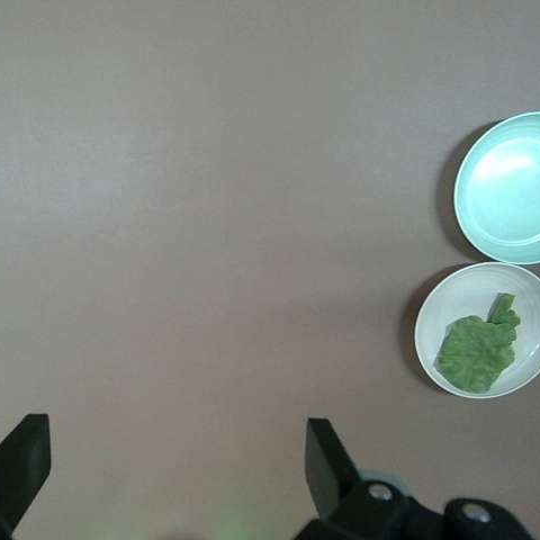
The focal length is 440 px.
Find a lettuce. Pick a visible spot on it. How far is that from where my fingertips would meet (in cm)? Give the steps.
Where the fingertips would meet: pixel (178, 439), depth ≈ 16.4 cm
Lettuce: pixel (478, 347), depth ≈ 62.0 cm
Forward = object depth - fingertip depth = 62.0 - 16.4 = 45.6 cm
Right of the fingertips ≈ 40.1 cm
Down from the fingertips ≈ 4.1 cm
Total distance = √(forward² + right² + down²) = √(45.6² + 40.1² + 4.1²) = 60.9 cm
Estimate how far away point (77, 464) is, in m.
0.686
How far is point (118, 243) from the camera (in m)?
0.625
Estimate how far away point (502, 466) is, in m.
0.661
